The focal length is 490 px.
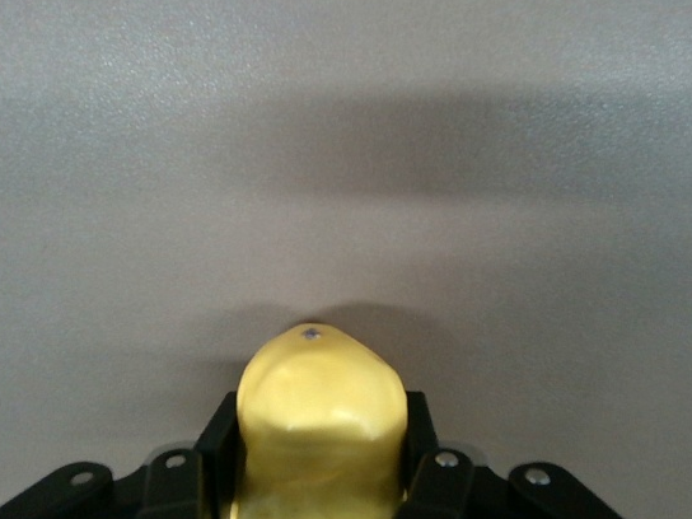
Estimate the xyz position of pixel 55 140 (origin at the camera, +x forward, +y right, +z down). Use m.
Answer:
(0.148, -0.087, -0.036)

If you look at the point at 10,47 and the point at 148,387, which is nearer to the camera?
the point at 10,47

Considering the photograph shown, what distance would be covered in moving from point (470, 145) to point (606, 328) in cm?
7.5

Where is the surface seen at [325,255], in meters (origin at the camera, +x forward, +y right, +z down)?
(0.155, -0.006, -0.001)

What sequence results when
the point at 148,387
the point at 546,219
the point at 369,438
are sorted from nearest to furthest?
the point at 369,438
the point at 546,219
the point at 148,387

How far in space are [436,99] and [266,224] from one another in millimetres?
63

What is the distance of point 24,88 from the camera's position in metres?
0.14

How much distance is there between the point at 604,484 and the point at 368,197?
0.13m

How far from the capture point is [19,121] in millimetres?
147

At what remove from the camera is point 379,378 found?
5.31 inches

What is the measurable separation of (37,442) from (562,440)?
18.6 cm

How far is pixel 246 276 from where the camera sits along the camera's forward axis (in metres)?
0.16

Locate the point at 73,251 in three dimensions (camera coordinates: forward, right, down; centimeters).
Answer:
(15.7, -8.7, -0.3)

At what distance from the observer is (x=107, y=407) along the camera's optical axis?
0.17 meters

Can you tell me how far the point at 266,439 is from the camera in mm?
129

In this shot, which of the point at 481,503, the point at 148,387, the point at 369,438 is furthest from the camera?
the point at 148,387

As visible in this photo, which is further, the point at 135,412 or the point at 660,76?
the point at 135,412

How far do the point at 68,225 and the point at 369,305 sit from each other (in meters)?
0.10

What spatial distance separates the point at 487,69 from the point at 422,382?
10.0 centimetres

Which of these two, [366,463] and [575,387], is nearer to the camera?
[366,463]

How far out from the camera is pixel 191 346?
165mm

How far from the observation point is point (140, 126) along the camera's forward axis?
5.74 inches

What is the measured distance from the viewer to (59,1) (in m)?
0.14
